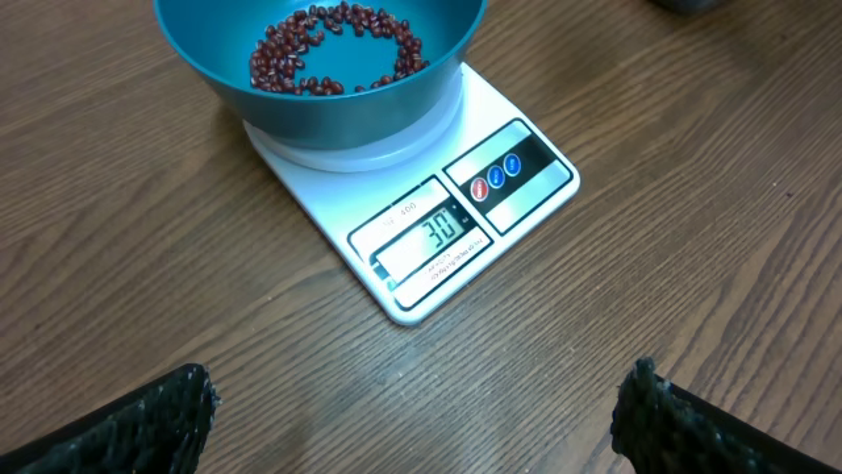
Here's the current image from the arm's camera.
**Question:** what's the forward distance to the light blue bowl located at (212, 28) from the fingertips along the approach axis
Tell me briefly.
**Answer:** About 0.193 meters, forward only.

**Question:** How far do I shift left or right to line up with the light blue bowl located at (212, 28)? Tell me briefly.
**Answer:** 0.117 meters left, approximately.

**Question:** Does the hand have to go higher or lower in its camera image to point at the light blue bowl located at (212, 28)? Tell me briefly.
**Answer:** It's up.

**Question:** Gripper pointing at the white scale located at (422, 202) with under 0.01 meters of offset from its axis?
**Answer:** No.

**Question:** What's the remaining forward stroke to the white scale located at (422, 202)? Tell me briefly.
**Answer:** Roughly 0.167 meters ahead of the tips.

